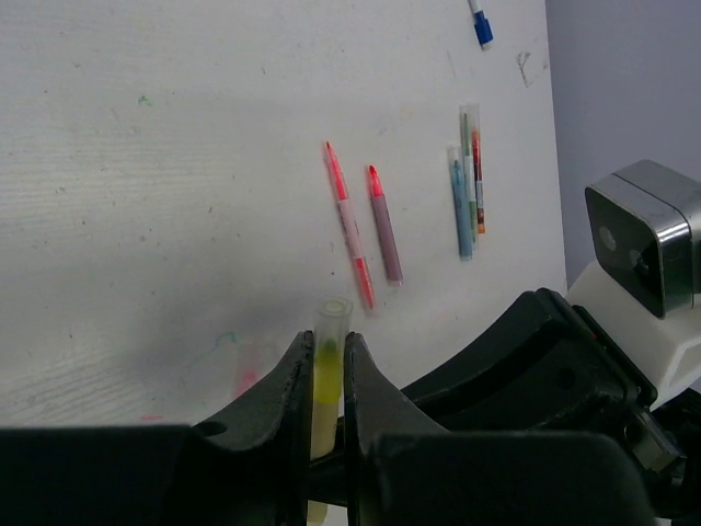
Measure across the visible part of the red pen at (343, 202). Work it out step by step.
True size ≈ 13.8 cm
Edges: (327, 141), (371, 308)
Apparent size = √((371 − 327)² + (308 − 141)²) = 173 px
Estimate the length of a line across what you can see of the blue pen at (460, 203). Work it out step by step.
True size ≈ 12.0 cm
Edges: (454, 147), (467, 260)
Apparent size = √((467 − 454)² + (260 − 147)²) = 114 px
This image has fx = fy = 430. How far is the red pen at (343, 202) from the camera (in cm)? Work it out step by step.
Depth = focal length × true size ÷ apparent size = 430 × 13.8 ÷ 173 = 34.3 cm
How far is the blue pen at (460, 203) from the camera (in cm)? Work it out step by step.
Depth = focal length × true size ÷ apparent size = 430 × 12.0 ÷ 114 = 45.3 cm
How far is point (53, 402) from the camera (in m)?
0.208
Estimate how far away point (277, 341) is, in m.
0.299
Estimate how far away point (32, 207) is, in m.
0.202
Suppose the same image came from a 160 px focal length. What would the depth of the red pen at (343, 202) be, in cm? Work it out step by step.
Depth = focal length × true size ÷ apparent size = 160 × 13.8 ÷ 173 = 12.8 cm
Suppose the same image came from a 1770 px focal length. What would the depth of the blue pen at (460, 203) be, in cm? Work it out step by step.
Depth = focal length × true size ÷ apparent size = 1770 × 12.0 ÷ 114 = 186.3 cm
